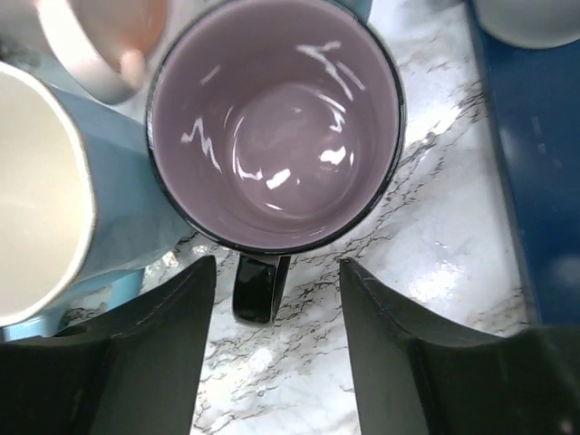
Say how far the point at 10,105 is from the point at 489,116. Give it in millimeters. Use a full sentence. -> In the real scene, the point at 10,105 and the point at 489,116 are separated by 212 mm, point to point.
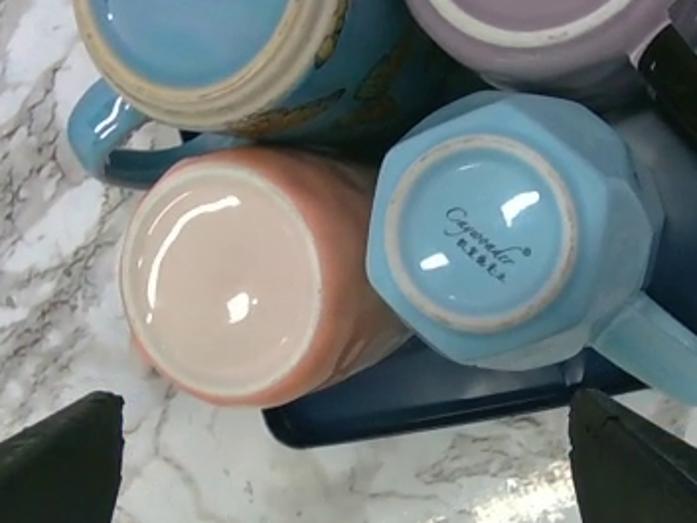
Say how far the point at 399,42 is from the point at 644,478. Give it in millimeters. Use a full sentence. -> In the real scene, the point at 399,42 and the point at 644,478 are separated by 171 mm, point to point.
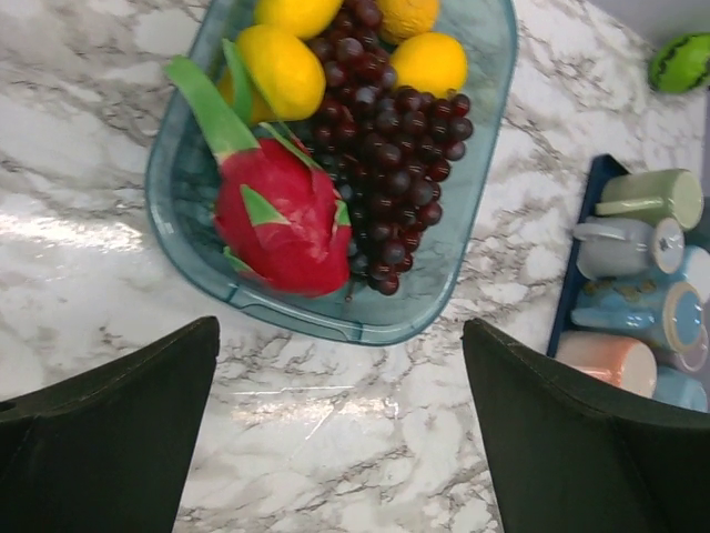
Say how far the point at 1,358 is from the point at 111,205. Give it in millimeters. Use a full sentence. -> In the real scene, the point at 1,358 and the point at 111,205 are separated by 125 mm, point to point.
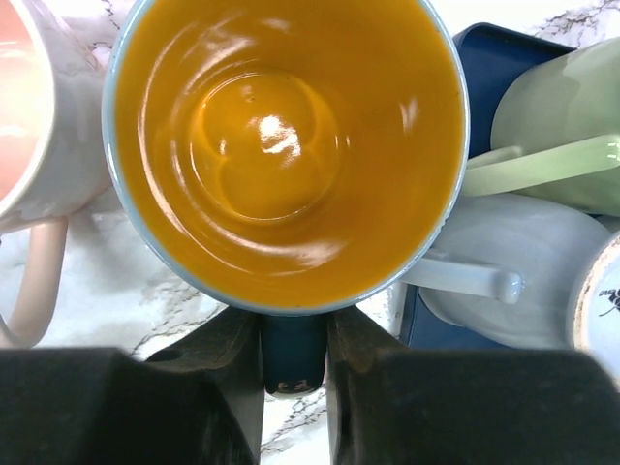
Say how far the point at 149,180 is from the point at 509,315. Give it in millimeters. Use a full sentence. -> In the real scene, the point at 149,180 and the point at 509,315 are separated by 153 mm, point to point.
